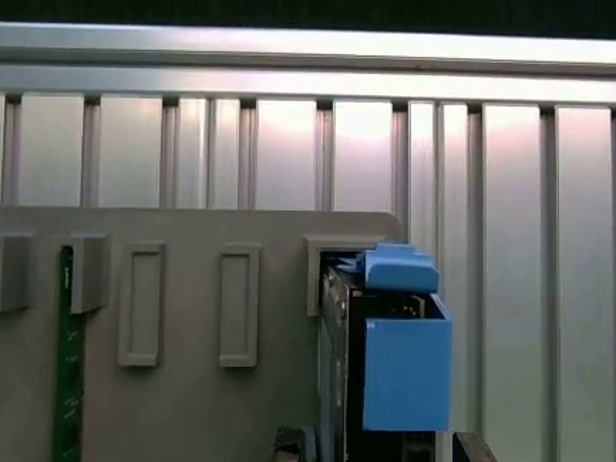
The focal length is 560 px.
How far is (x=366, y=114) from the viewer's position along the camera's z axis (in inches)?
11.44

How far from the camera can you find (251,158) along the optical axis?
29.2 cm

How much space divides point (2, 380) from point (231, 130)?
16.4cm

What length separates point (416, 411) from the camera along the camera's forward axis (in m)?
0.131

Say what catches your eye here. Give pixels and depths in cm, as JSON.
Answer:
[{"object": "green memory stick", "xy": [66, 363], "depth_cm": 26.4}, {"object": "blue rail", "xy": [404, 368], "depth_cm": 13.1}]

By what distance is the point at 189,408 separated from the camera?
0.281 m

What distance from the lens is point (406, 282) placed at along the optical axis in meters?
0.128

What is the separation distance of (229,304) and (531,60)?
20.1cm

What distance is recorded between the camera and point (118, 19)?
109.3cm

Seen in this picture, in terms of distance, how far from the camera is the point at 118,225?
0.281m

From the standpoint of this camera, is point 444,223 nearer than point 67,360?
No

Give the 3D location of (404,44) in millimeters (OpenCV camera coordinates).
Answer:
(51, -98, 289)

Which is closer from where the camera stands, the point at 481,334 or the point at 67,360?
the point at 67,360

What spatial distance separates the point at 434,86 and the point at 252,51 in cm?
9.7

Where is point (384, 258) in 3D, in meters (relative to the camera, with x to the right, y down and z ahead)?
(0.018, 0.006, 0.132)

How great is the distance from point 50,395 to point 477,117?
0.257 meters

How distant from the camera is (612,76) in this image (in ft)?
0.960
